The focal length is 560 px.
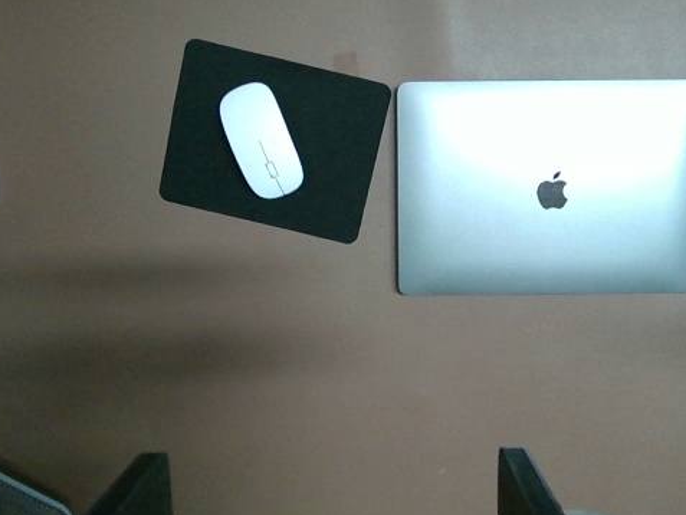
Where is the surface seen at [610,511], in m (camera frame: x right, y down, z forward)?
(0.295, 0.281, 0.599)

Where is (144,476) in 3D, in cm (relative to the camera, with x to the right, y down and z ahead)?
(-4.8, 5.3, 13.7)

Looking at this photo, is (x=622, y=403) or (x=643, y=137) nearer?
(x=643, y=137)

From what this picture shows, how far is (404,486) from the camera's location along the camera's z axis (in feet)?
2.001

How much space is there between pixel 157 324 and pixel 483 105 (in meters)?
0.403

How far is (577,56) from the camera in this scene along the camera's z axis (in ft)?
1.716

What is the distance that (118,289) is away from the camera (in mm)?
595

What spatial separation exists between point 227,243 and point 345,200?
0.129 m

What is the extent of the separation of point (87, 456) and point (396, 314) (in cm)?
37.8

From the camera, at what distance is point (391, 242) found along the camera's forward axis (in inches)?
22.28

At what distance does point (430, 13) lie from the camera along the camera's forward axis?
52.7cm

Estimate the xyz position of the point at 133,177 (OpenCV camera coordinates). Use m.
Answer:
(-0.212, -0.081, 0.574)

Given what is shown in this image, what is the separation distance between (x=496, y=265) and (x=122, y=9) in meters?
0.446

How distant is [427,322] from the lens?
0.577m

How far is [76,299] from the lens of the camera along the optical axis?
0.600 meters

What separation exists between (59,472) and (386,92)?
1.787 feet

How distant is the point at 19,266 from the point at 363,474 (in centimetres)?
42.6

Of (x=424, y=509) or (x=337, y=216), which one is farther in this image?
(x=424, y=509)

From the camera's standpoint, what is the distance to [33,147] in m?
0.576

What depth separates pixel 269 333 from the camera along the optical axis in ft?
1.940

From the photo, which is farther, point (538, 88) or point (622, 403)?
point (622, 403)
